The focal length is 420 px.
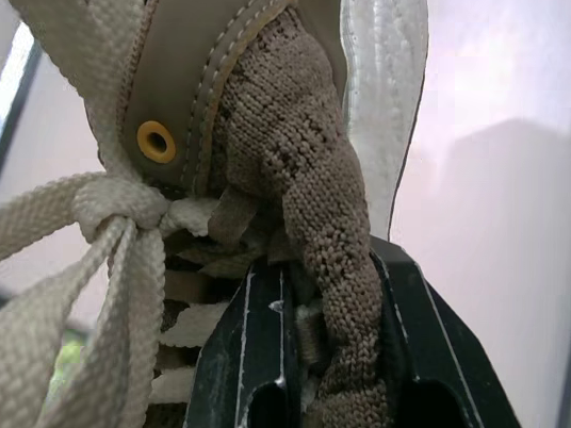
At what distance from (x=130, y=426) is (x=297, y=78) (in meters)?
0.067

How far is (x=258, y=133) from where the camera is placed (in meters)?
0.071

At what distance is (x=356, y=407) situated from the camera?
2.59 inches

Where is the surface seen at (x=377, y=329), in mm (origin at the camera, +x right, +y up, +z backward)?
(15, -19, -67)

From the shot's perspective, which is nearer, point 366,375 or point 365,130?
point 366,375

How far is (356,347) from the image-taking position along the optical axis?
0.217 ft

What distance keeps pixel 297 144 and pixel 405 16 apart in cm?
8.4

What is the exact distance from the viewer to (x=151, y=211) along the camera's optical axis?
0.082 metres

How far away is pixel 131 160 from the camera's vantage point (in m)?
0.083

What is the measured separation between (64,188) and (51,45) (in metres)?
0.027

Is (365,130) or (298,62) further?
(365,130)

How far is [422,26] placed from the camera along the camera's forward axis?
138 millimetres

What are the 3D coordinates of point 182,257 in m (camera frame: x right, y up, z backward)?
(-0.023, -0.010, -0.092)

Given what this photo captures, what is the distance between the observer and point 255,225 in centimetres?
8.5

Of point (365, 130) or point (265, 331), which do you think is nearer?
point (265, 331)

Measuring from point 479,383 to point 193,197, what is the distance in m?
0.060

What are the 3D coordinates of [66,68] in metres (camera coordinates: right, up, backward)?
(-0.039, 0.026, -0.074)

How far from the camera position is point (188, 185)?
8.3cm

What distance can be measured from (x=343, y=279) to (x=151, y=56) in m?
0.050

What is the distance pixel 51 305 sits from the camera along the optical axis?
0.220 feet

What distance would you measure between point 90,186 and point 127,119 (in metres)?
0.016
